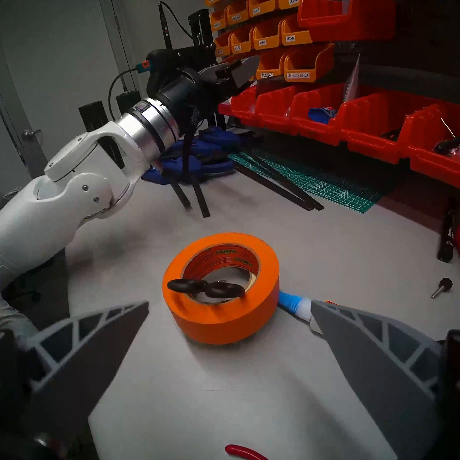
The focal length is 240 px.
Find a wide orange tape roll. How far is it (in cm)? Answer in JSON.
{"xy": [222, 320], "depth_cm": 19.1}
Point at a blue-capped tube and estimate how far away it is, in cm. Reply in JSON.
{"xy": [292, 302], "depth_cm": 24.5}
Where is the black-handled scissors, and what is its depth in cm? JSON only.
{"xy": [204, 289], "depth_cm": 19.5}
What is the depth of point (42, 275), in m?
1.806
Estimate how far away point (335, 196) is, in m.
0.416
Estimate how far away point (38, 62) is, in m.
1.441
